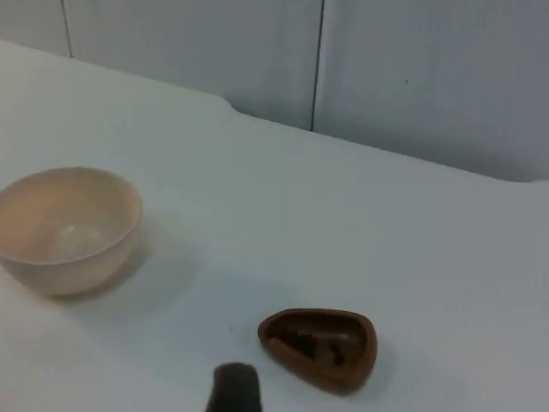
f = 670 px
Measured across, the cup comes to 6.3 cm.
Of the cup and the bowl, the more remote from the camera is the bowl.
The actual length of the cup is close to 9.4 cm.
